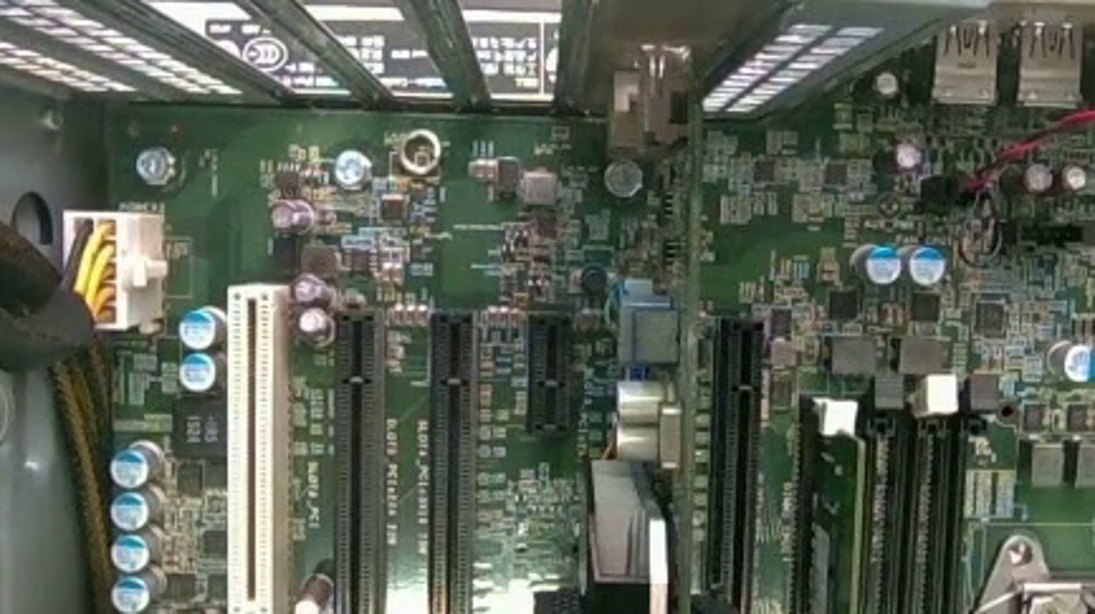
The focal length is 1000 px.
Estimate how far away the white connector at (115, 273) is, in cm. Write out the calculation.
Physical span ≈ 2.2 cm
Opposite edges: (115, 213), (115, 329)
Apparent span = 329 − 213 = 116 px
Depth = focal length × physical span / apparent span = 1000 × 2.2 / 116 = 19.0 cm
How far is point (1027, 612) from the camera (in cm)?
22.5
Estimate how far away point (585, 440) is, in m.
0.220
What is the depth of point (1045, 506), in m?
0.225
